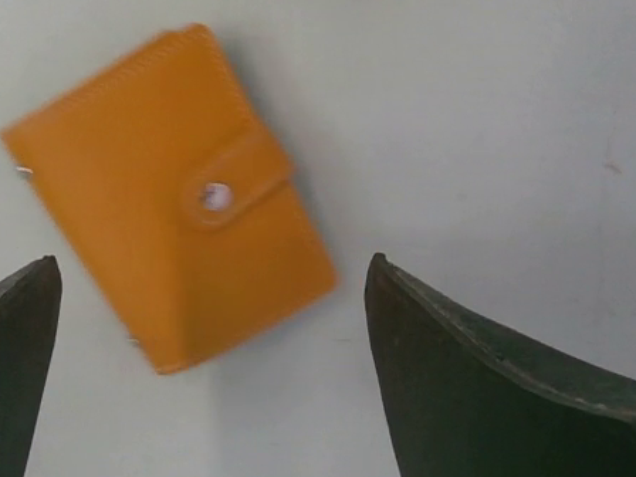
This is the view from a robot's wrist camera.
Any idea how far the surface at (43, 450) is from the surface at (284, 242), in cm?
About 12.8 cm apart.
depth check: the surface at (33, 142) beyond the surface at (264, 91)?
No
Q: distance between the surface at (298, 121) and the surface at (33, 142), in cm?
Roughly 9.4 cm in a straight line.
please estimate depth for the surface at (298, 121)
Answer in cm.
Maybe 22.4 cm.
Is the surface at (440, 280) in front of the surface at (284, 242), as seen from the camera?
No
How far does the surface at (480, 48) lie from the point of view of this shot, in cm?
It's roughly 23.4 cm from the lens.
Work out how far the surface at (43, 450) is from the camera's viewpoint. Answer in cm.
I'd estimate 23.1 cm.
